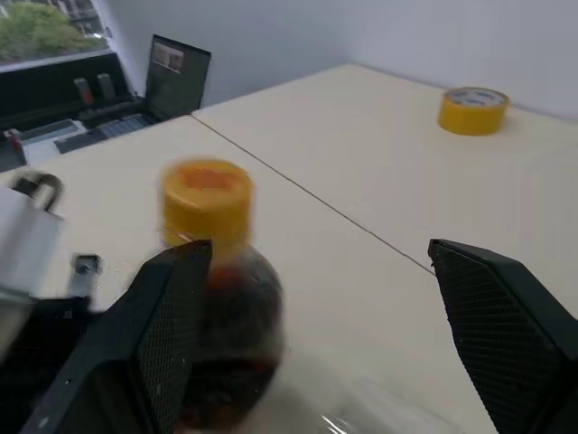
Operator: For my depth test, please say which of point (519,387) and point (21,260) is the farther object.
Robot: point (21,260)
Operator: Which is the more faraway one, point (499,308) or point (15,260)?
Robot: point (15,260)
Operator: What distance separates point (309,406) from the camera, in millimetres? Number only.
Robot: 215
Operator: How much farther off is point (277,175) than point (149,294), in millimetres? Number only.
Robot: 371
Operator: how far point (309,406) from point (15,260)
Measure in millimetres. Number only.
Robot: 178
